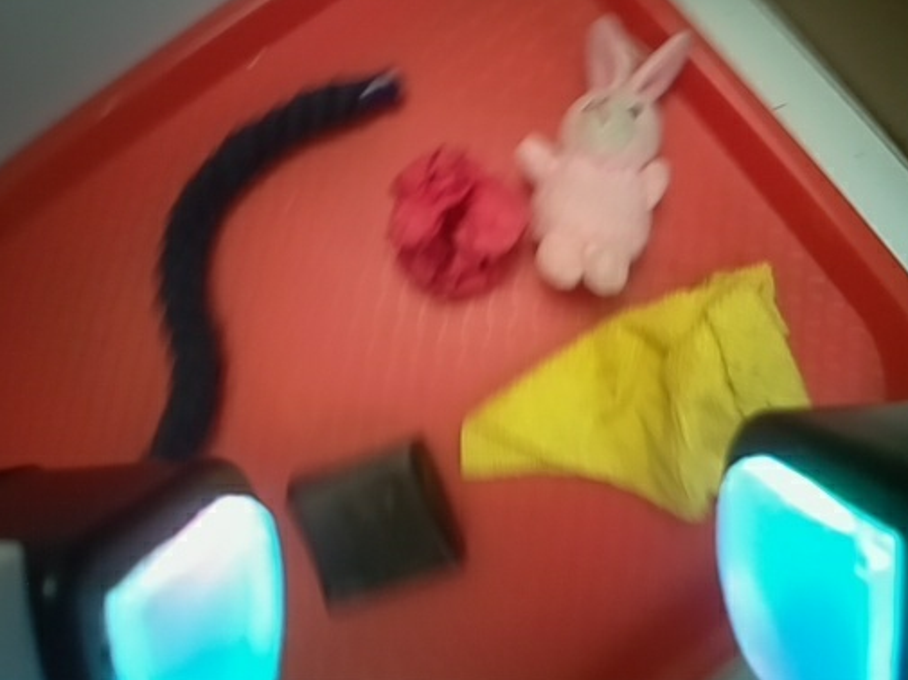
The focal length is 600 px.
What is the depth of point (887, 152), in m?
0.229
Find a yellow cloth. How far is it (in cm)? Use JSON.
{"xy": [649, 389], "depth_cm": 19.3}
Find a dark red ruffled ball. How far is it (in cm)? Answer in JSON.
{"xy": [455, 220], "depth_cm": 18.8}
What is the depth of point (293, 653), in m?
0.193
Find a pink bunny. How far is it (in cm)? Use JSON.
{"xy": [599, 173], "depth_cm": 19.4}
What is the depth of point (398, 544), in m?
0.181
